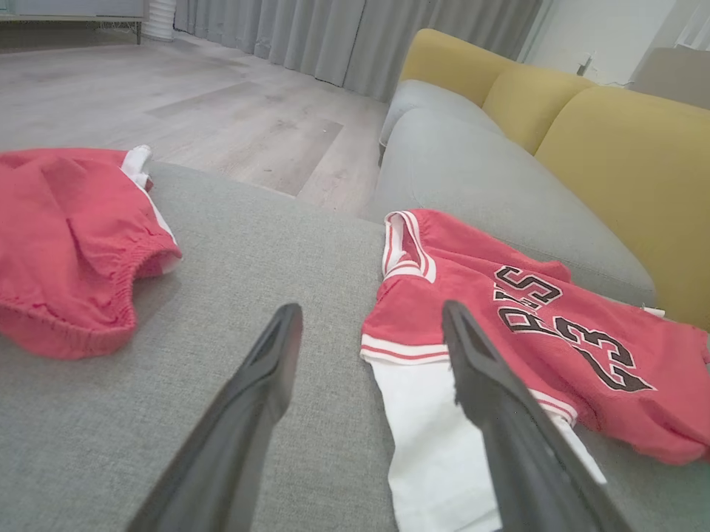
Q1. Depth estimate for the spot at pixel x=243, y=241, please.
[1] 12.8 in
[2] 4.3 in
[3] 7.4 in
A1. 1

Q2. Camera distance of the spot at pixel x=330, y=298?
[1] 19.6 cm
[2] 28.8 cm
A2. 2

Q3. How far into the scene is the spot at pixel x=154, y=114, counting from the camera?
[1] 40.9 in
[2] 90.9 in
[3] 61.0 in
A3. 3

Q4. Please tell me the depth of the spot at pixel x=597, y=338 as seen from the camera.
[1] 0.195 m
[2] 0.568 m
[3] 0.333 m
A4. 3

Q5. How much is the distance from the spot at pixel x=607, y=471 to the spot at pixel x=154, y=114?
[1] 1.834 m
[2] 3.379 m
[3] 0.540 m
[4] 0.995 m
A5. 1

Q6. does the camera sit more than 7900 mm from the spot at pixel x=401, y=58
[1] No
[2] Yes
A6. 1

